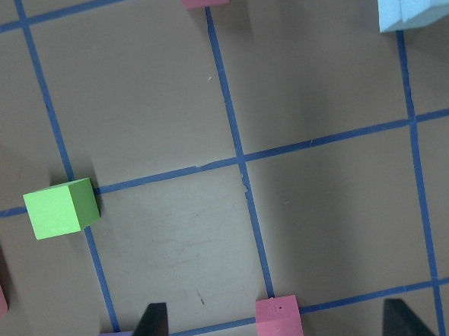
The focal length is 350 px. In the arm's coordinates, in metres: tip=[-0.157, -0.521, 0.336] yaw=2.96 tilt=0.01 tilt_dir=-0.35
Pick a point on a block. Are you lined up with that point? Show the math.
Block: pixel (62, 209)
Spot straight below the gripper: (257, 196)
Error right in the image: about -0.248 m
Error up in the image: about -0.003 m
Image right, in the arm's axes = (cos(yaw), sin(yaw)) = (cos(2.96), sin(2.96)) = (-0.984, 0.181)
Image up, in the arm's axes = (-sin(yaw), cos(yaw)) = (-0.181, -0.984)
Move = error right * image right + error up * image up = -0.248 * (-0.984, 0.181) + (-0.003) * (-0.181, -0.984) = (0.245, -0.042) m
New position = tip + move = (-0.157, -0.521) + (0.245, -0.042) = (0.088, -0.563) m
Length of the move = sqrt(0.245^2 + (-0.042)^2) = 0.249 m
Lined up (within 0.02 m)? 0.249 >= 0.02, so no
